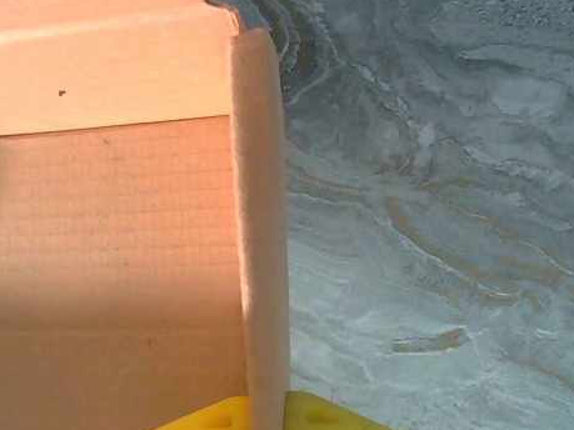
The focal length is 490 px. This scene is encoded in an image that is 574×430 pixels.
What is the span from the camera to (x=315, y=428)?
0.248 ft

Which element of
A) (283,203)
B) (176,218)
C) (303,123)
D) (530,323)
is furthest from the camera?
(303,123)

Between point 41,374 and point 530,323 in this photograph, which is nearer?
point 41,374

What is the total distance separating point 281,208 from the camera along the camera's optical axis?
0.228ft

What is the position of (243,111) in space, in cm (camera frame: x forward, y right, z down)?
(6.9, -0.6, -1.4)

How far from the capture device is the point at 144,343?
109 mm

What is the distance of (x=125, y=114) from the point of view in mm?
109

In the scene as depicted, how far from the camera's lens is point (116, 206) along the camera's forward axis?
4.46 inches

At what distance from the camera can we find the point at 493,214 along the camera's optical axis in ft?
0.551

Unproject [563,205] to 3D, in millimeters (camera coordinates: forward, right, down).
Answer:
(167, 92, -3)

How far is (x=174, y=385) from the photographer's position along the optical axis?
108 millimetres

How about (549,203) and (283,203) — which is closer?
(283,203)

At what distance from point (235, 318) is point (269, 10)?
13.2cm

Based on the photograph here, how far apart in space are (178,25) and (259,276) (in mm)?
42

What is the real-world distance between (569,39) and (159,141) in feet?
0.503

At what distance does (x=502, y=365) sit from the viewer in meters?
0.157

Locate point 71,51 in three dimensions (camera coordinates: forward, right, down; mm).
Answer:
(84, -37, -28)

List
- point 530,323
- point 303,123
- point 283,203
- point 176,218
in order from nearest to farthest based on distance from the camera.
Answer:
point 283,203 → point 176,218 → point 530,323 → point 303,123

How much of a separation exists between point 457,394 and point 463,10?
5.37 inches

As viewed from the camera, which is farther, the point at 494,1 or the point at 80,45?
the point at 494,1

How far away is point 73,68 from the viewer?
0.089 meters

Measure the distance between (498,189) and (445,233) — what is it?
0.024 meters

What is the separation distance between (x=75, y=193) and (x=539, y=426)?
0.498ft
